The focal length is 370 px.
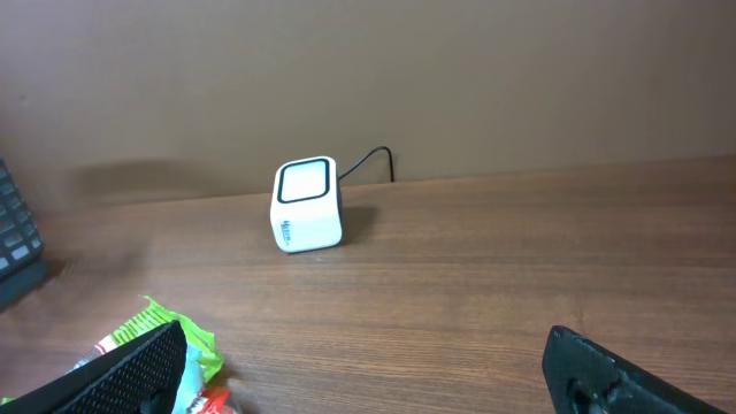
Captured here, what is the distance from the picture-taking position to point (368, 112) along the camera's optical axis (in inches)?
23.16

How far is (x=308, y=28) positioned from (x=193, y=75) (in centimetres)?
22.5

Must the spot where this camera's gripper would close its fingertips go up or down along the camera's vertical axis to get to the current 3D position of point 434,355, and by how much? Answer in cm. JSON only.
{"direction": "down", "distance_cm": 9.0}

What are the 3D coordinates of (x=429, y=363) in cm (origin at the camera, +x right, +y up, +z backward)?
(5.3, -12.9, -30.2)

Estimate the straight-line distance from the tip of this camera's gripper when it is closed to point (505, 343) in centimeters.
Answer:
25.4

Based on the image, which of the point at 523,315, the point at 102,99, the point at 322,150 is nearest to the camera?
the point at 523,315

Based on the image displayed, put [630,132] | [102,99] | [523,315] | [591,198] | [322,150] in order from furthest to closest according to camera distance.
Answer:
[102,99] → [322,150] → [630,132] → [591,198] → [523,315]

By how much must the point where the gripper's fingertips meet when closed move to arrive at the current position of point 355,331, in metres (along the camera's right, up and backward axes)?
(-0.008, -0.083, -0.255)

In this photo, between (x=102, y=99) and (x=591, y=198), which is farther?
(x=102, y=99)

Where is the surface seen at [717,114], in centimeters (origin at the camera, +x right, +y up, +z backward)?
(46.3, 12.0, -48.5)

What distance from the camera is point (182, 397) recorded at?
11.12 inches

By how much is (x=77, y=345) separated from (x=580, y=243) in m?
0.563

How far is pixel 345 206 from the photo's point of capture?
1.947 ft

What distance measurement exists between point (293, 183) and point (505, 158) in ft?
1.063

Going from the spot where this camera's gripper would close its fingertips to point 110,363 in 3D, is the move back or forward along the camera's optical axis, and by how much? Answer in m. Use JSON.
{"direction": "back", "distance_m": 0.025}

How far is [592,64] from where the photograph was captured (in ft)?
1.603

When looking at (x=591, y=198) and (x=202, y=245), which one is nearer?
(x=591, y=198)

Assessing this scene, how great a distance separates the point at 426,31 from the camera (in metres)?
0.514

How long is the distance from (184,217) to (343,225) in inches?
13.03

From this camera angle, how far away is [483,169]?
592 millimetres

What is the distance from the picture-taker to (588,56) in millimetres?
485

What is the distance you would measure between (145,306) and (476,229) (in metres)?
0.417

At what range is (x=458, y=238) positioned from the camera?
0.455 meters

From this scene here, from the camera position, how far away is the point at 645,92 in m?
0.491

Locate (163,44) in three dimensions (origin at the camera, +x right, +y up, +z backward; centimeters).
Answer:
(-33.0, 26.6, -61.0)

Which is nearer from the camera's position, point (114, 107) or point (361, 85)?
point (361, 85)

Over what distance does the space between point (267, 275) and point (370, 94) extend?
30.9 centimetres
